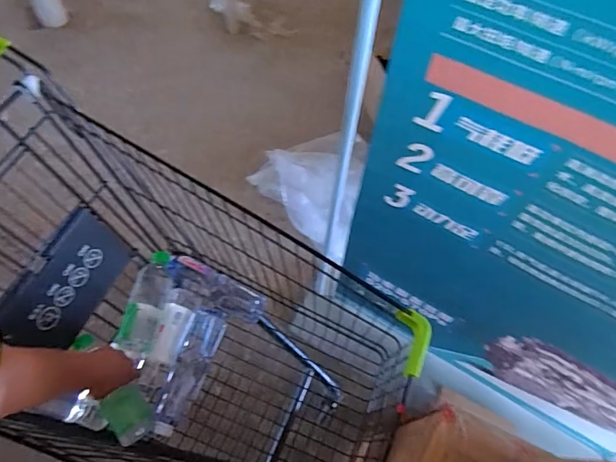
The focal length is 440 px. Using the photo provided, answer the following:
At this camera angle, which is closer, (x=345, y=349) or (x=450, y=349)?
(x=345, y=349)

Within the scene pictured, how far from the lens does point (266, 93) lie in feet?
5.735

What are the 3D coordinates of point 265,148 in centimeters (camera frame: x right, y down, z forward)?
(-15.2, -29.7, 159.3)

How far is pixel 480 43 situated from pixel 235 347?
0.665 meters

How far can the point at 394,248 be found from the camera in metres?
0.936

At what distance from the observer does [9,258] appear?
0.649 m

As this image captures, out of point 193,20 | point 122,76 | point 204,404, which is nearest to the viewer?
point 204,404

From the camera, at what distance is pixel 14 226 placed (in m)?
0.643

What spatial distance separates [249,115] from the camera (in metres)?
1.707

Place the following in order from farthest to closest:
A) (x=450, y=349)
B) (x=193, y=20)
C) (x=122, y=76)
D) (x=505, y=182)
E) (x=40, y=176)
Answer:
(x=193, y=20) > (x=122, y=76) > (x=450, y=349) > (x=40, y=176) > (x=505, y=182)

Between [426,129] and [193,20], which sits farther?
[193,20]

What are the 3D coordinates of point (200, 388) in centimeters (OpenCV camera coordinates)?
(-20.2, 29.5, 82.6)

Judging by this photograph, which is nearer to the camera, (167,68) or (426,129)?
(426,129)

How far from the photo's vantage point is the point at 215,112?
172.9cm

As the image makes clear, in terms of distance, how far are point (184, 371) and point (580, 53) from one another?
77.2 cm

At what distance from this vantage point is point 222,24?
1.936m

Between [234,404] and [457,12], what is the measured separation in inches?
28.18

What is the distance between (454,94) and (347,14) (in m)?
1.585

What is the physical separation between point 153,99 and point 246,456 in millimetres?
1449

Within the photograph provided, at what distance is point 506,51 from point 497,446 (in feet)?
1.350

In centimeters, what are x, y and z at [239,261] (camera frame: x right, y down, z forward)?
(-12.6, 5.6, 81.3)

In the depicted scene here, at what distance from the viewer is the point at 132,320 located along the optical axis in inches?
31.97

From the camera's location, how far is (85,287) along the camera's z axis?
754mm
